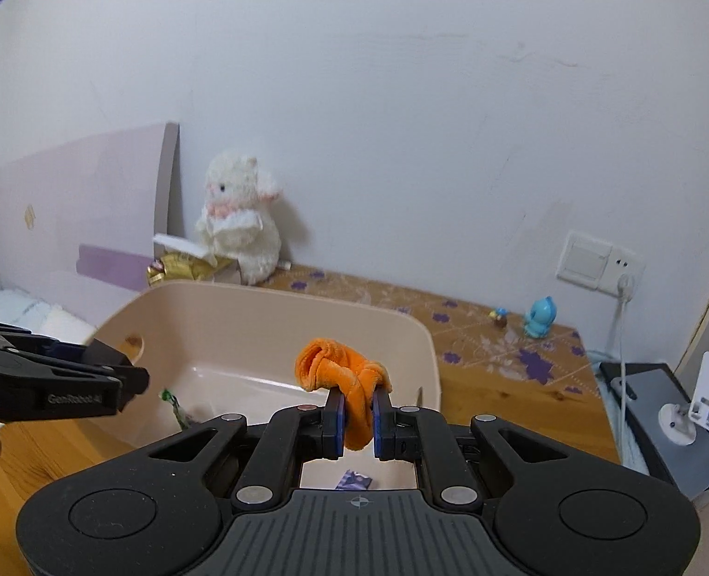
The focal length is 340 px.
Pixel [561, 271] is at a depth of 548mm.
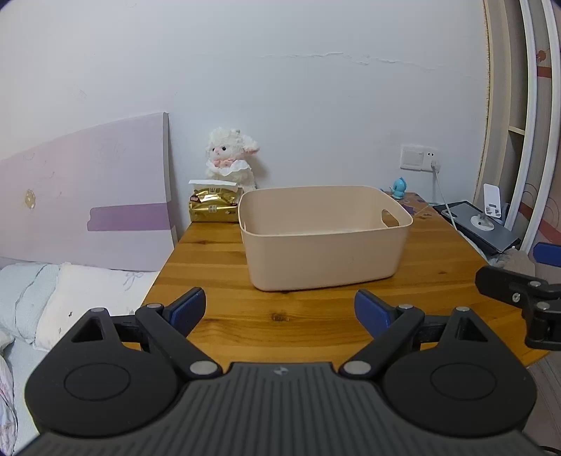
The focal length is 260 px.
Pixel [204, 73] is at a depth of 707mm.
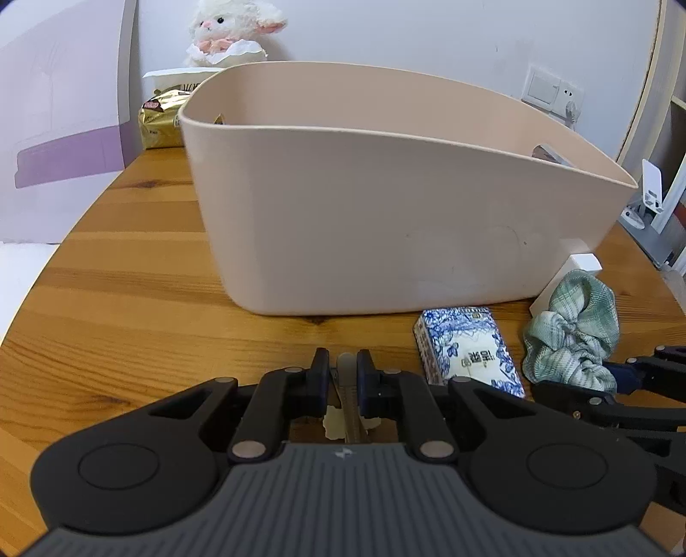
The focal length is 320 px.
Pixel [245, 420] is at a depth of 70mm.
